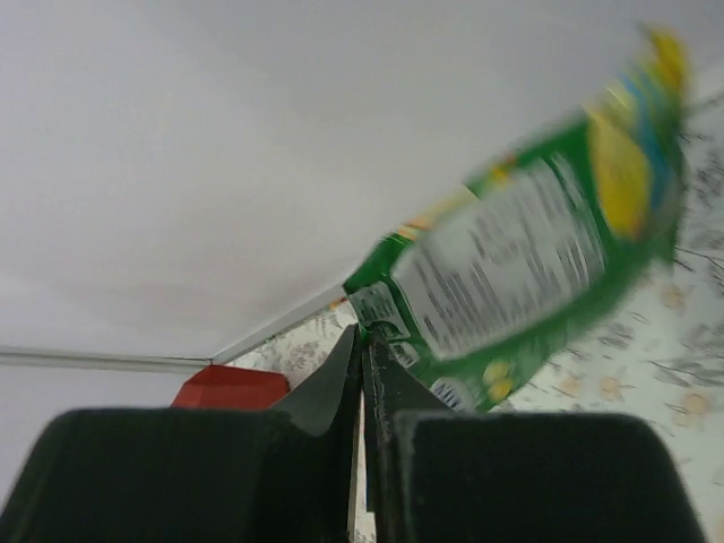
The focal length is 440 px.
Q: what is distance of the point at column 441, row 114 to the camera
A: 31 cm
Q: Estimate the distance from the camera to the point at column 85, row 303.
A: 62 cm
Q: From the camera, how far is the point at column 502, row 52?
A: 27 cm
